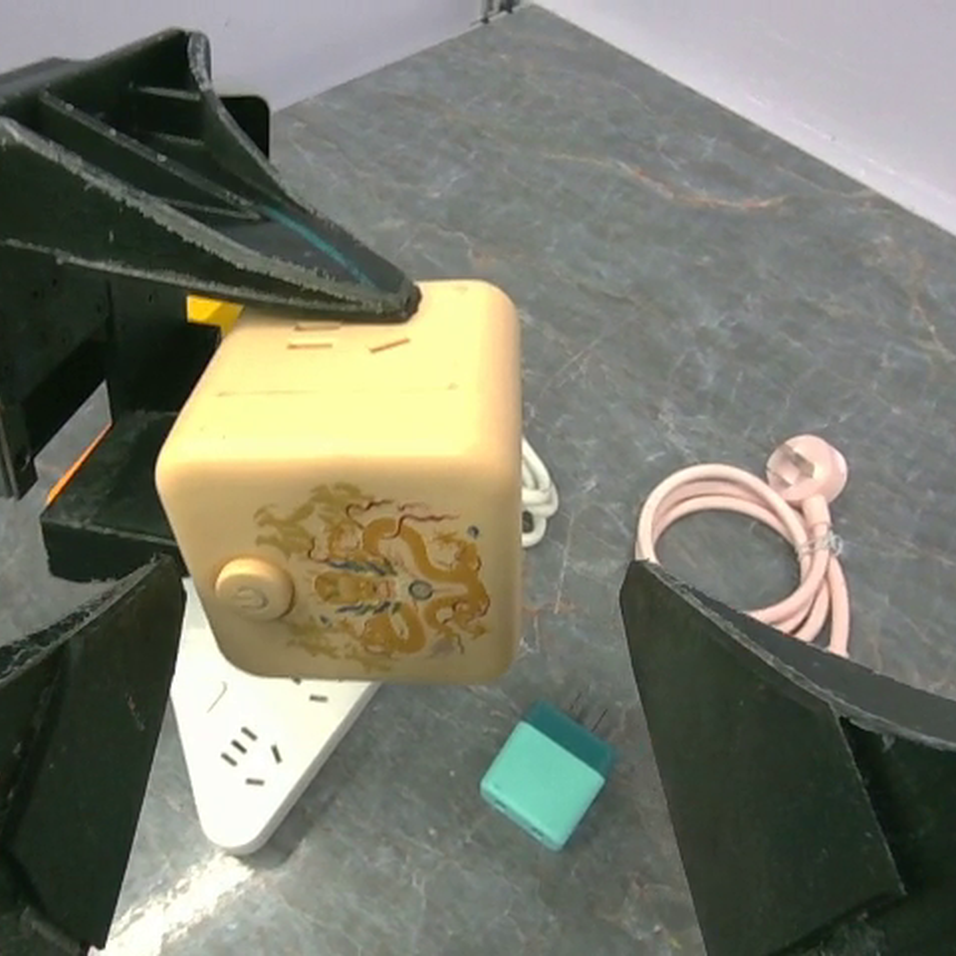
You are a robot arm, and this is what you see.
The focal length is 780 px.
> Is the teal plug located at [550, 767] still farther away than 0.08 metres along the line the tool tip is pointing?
No.
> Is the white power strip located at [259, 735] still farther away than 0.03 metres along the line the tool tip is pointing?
Yes.
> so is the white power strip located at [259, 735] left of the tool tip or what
Yes.
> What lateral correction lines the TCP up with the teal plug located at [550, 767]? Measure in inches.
Right: 2 inches.
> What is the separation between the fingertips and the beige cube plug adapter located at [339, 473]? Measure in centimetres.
4 centimetres.
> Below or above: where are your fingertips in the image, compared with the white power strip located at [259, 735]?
Above.
